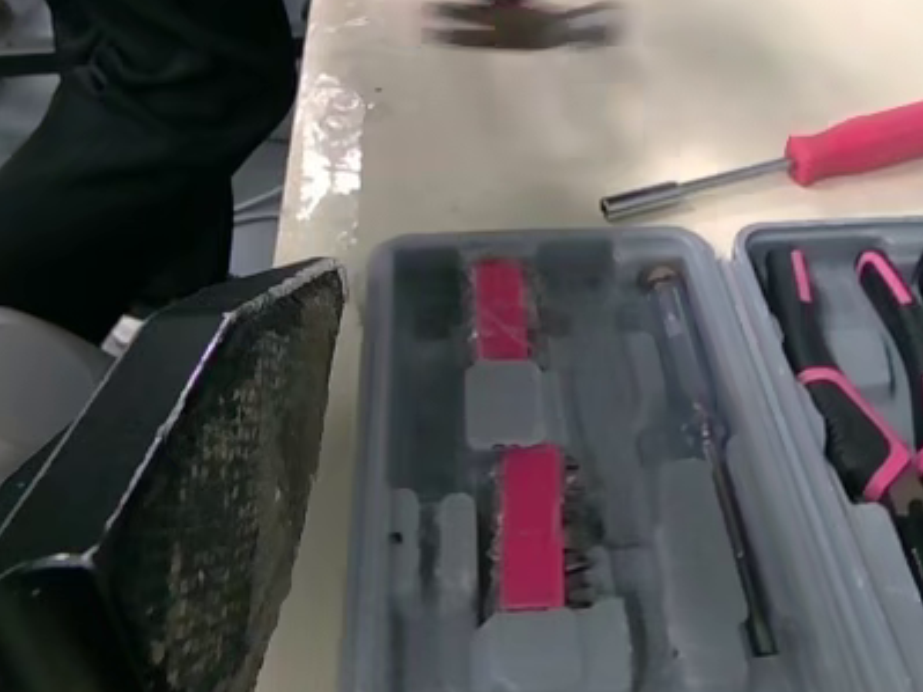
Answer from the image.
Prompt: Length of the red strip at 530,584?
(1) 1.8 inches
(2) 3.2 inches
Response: (1)

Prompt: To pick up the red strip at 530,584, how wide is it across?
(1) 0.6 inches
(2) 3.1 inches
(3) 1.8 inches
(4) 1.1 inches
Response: (1)

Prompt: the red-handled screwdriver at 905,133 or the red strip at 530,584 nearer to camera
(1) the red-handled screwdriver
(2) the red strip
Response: (2)

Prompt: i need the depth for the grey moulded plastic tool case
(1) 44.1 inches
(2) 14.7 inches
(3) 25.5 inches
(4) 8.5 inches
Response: (4)

